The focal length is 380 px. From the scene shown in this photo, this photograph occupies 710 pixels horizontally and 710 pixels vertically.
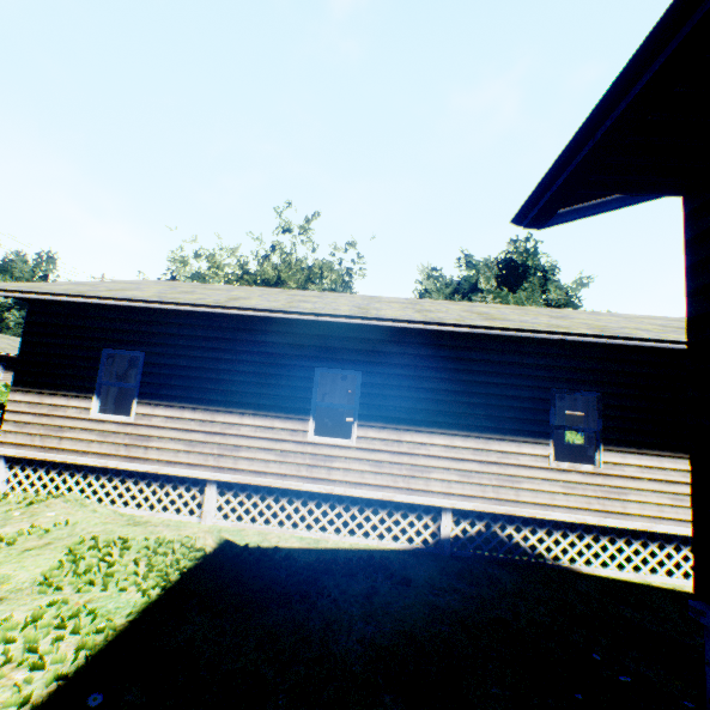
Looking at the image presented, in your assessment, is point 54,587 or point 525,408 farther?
point 525,408

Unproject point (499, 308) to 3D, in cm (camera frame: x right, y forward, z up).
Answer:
(454, 1215, 147)

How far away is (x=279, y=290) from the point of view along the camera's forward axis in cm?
1366

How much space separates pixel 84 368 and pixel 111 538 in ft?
17.7

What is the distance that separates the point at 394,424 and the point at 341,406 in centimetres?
119

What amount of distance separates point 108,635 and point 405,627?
2.56 metres

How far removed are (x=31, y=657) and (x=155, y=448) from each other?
19.8 ft

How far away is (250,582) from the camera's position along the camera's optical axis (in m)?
4.08

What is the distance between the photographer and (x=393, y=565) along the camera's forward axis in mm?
7044

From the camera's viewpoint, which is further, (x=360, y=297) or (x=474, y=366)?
(x=360, y=297)

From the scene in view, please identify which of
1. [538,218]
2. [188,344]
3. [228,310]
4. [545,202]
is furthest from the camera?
[188,344]

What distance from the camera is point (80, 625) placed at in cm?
309

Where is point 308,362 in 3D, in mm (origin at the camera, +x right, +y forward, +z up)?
(-1043, 8491, -158)

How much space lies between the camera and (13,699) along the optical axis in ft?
7.67

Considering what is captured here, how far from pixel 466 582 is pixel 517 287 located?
268 feet

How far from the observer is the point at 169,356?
8649mm

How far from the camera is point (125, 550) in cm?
456

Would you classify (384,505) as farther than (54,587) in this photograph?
Yes

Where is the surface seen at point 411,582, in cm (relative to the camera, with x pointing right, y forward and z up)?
(92, 641, -375)

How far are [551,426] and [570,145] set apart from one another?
6.41m

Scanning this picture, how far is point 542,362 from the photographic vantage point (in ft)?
27.1

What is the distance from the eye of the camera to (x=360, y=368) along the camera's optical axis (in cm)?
842

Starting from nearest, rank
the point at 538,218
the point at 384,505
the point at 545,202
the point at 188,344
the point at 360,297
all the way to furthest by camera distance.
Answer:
the point at 545,202 → the point at 538,218 → the point at 384,505 → the point at 188,344 → the point at 360,297
